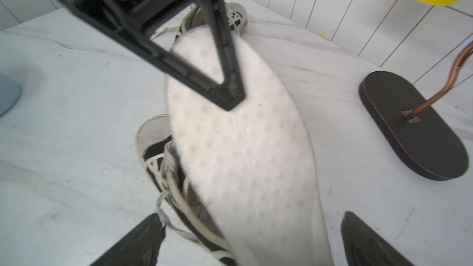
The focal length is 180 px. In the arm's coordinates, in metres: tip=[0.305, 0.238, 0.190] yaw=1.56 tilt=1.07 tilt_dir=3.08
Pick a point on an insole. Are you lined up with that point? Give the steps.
Insole: at (245, 149)
Going straight down, the gripper lands at: (249, 225)
Offset right in the picture ≈ -0.004 m
Offset up in the picture ≈ 0.037 m
Picture right, in the arm's axes = (cos(yaw), sin(yaw)) = (cos(1.56), sin(1.56)) = (0.011, 1.000)
Picture up, in the arm's axes = (-sin(yaw), cos(yaw)) = (-1.000, 0.011)
Move = offset right * picture right + offset up * picture up = -0.004 * (0.011, 1.000) + 0.037 * (-1.000, 0.011) = (-0.037, -0.004) m
Target = tip + move = (0.305, 0.238) + (-0.037, -0.004) = (0.268, 0.234) m
Distance to move = sqrt((-0.037)^2 + (-0.004)^2) = 0.037 m
Lined up (within 0.02 m)? 0.037 >= 0.02, so no
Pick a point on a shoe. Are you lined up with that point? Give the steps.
Shoe: at (157, 155)
Going straight down, the gripper lands at: (249, 225)
Offset right in the picture ≈ -0.112 m
Offset up in the picture ≈ 0.085 m
Picture right, in the arm's axes = (cos(yaw), sin(yaw)) = (cos(1.56), sin(1.56)) = (0.011, 1.000)
Picture up, in the arm's axes = (-sin(yaw), cos(yaw)) = (-1.000, 0.011)
Move = offset right * picture right + offset up * picture up = -0.112 * (0.011, 1.000) + 0.085 * (-1.000, 0.011) = (-0.086, -0.111) m
Target = tip + move = (0.305, 0.238) + (-0.086, -0.111) = (0.219, 0.127) m
Distance to move = sqrt((-0.086)^2 + (-0.111)^2) = 0.140 m
Lined up (within 0.02 m)? 0.140 >= 0.02, so no
